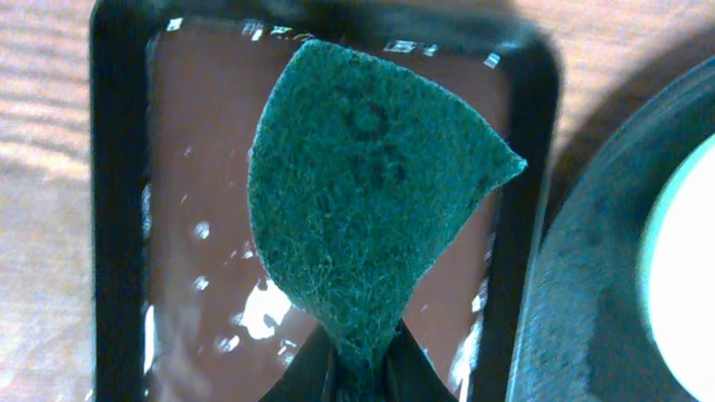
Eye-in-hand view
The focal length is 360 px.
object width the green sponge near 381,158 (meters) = 0.050
